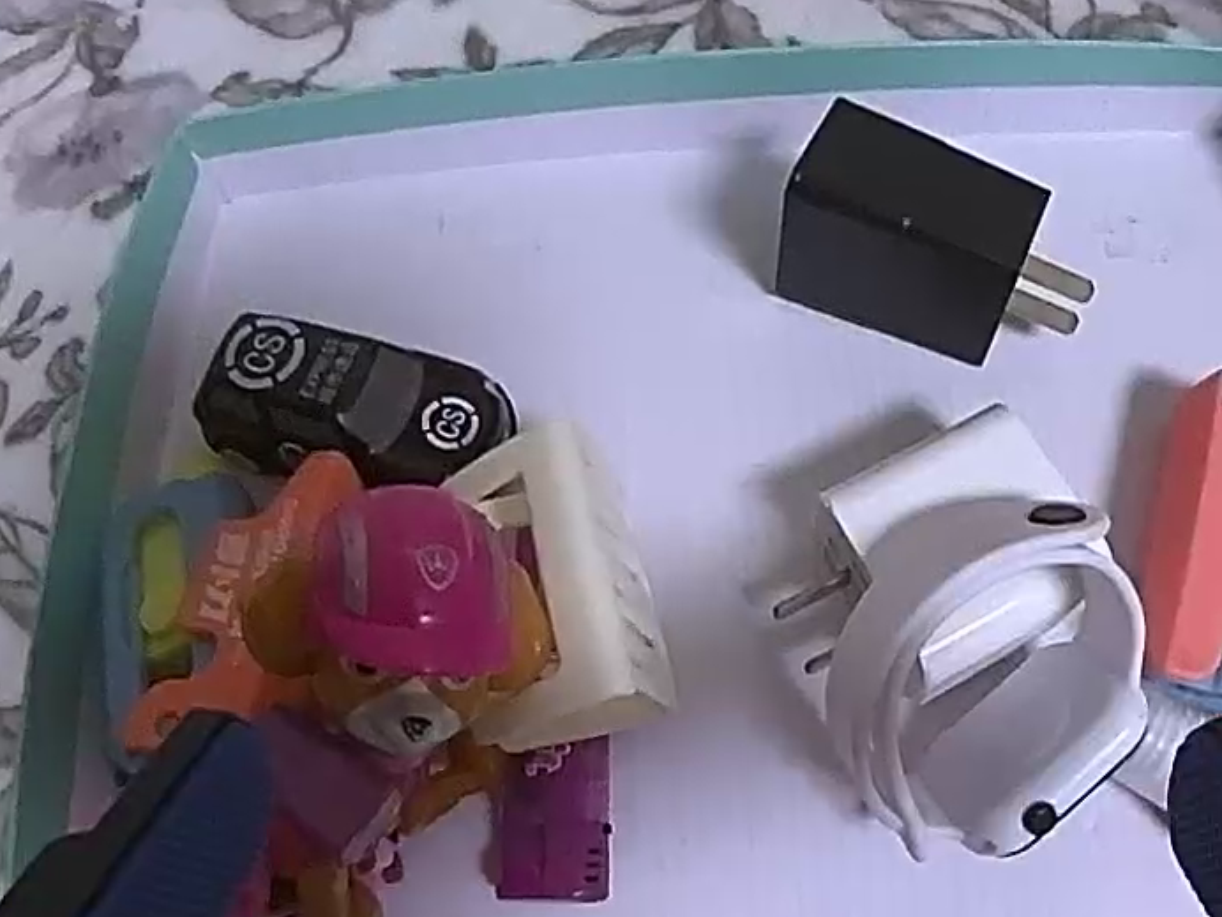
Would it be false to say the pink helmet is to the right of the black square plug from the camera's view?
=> Yes.
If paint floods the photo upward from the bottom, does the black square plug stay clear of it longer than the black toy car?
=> Yes.
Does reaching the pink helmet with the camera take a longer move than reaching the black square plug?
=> No.
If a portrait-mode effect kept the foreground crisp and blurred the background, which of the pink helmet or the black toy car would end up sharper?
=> The pink helmet.
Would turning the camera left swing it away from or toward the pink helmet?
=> Toward.
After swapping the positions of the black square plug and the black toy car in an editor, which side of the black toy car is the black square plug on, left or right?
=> Left.
